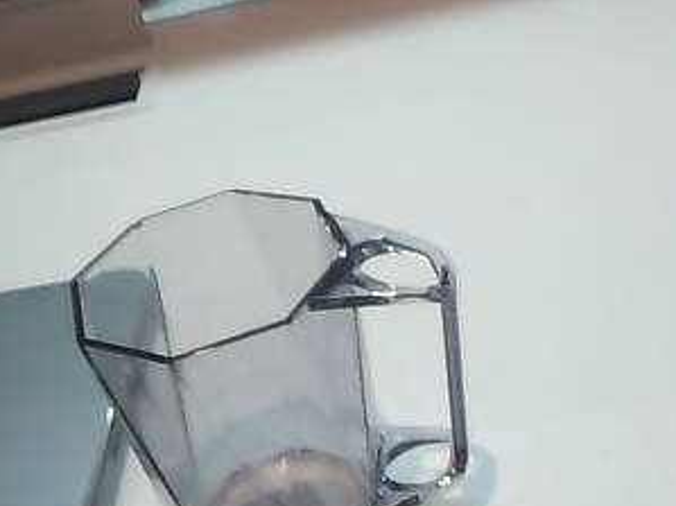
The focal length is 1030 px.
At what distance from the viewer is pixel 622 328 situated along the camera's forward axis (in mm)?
386

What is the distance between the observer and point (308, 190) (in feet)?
1.686

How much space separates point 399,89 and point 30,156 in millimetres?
225

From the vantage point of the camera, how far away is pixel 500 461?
1.127 feet

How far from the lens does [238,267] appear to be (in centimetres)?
32.2

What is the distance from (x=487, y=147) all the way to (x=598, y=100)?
6.6 cm

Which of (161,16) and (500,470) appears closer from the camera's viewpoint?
(500,470)

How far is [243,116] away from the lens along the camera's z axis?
60.2 centimetres

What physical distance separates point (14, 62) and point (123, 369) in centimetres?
52.0

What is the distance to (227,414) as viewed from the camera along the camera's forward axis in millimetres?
269

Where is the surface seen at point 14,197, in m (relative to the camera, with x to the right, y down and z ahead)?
(-0.183, -0.031, 0.575)

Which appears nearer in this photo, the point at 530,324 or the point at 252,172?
the point at 530,324

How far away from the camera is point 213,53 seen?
0.692m

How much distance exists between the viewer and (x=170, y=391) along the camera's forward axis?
0.862 ft

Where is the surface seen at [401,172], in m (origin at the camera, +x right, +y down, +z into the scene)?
(0.031, -0.040, 0.511)

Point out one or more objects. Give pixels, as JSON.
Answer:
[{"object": "water cup", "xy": [254, 396]}]

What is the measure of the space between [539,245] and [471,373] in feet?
0.271

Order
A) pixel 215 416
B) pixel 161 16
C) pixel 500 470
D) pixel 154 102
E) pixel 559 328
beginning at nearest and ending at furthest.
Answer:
1. pixel 215 416
2. pixel 500 470
3. pixel 559 328
4. pixel 154 102
5. pixel 161 16
